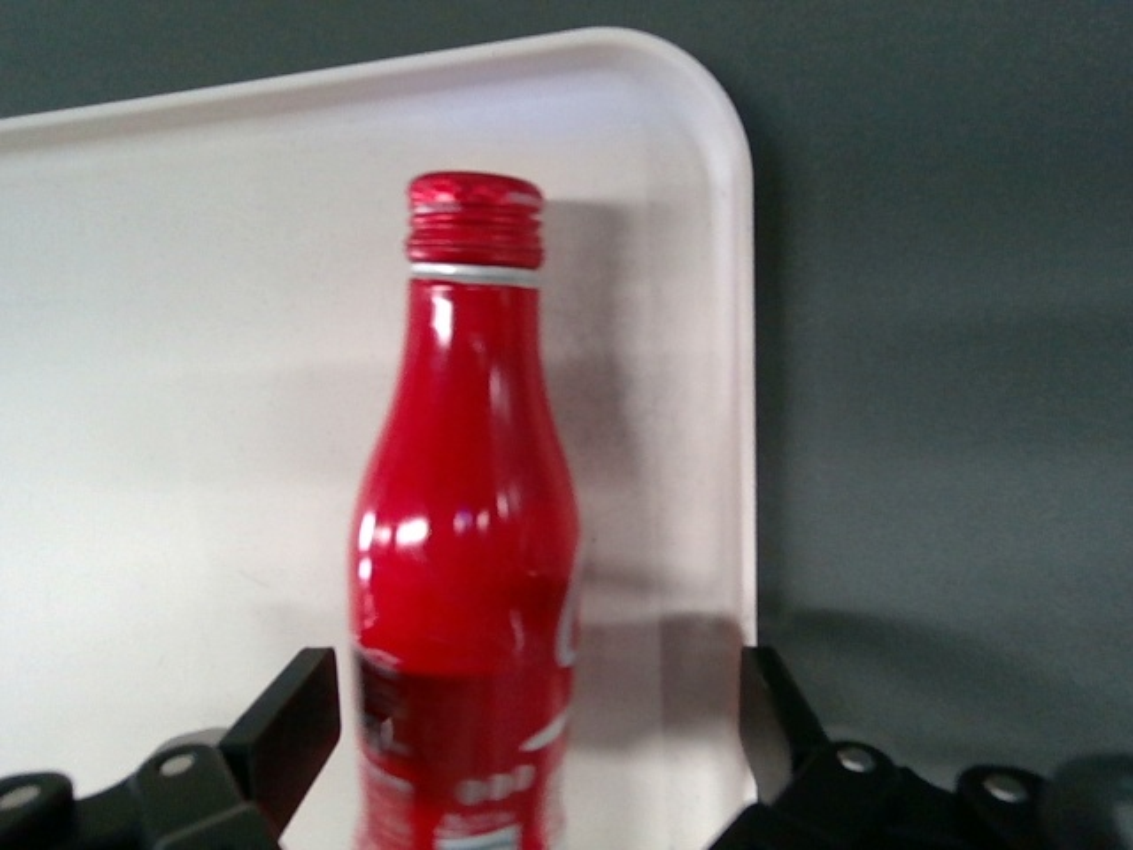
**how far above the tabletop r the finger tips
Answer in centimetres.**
~3.3 cm.

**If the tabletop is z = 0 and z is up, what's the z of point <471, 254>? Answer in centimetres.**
~3.4 cm.

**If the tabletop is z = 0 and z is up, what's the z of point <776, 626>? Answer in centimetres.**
~0.0 cm.

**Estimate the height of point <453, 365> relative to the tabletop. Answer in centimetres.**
~3.7 cm.

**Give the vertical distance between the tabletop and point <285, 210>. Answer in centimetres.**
~0.0 cm.

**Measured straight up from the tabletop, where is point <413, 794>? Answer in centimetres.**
~5.1 cm.

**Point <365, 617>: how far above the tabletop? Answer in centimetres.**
~4.7 cm.

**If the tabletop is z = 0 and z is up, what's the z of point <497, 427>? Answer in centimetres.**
~3.6 cm.

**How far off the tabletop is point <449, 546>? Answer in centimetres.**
~4.6 cm.

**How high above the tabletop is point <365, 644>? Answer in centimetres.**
~4.7 cm.

